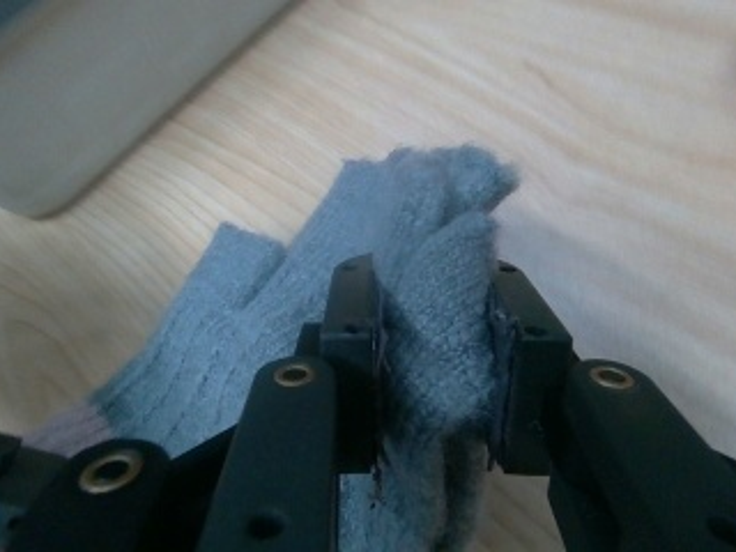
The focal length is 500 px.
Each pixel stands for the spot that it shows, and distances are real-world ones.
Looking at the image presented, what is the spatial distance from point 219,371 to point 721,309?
13.9cm

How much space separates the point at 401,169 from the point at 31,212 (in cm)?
21.3

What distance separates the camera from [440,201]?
0.101 m

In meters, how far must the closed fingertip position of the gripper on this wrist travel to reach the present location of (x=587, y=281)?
0.073

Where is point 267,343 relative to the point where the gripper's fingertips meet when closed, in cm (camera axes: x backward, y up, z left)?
(-0.5, -0.9, 3.4)

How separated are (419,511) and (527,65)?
0.184 meters

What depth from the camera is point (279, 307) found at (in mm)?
121

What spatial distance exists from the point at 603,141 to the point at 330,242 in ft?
0.384

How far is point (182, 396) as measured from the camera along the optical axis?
12.4 centimetres

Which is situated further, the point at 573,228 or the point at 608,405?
the point at 573,228

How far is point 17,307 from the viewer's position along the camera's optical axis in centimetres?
22.6

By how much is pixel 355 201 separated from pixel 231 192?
118mm

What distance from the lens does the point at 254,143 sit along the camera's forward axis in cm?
23.0

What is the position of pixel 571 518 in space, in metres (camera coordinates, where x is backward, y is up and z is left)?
(-0.065, -0.032, -0.027)

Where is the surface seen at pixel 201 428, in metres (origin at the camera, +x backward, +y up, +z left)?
(-0.119, -0.036, 0.039)

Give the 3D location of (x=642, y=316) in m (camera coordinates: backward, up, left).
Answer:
(-0.146, -0.012, -0.081)

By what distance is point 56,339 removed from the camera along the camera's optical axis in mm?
210

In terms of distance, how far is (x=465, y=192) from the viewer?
0.107 m

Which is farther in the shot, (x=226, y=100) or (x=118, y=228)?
(x=226, y=100)

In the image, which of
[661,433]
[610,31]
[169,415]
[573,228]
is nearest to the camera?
[661,433]

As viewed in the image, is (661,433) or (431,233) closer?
(661,433)

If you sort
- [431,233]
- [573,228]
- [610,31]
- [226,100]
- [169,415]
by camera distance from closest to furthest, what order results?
[431,233] < [169,415] < [573,228] < [610,31] < [226,100]

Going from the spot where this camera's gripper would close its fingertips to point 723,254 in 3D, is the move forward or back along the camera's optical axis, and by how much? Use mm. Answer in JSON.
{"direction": "forward", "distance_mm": 35}

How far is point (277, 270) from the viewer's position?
0.430 feet

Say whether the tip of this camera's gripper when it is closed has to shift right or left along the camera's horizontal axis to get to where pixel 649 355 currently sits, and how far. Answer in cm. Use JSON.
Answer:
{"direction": "right", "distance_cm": 7.0}

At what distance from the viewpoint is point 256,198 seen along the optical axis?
213 mm

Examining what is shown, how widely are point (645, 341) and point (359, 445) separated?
0.105m
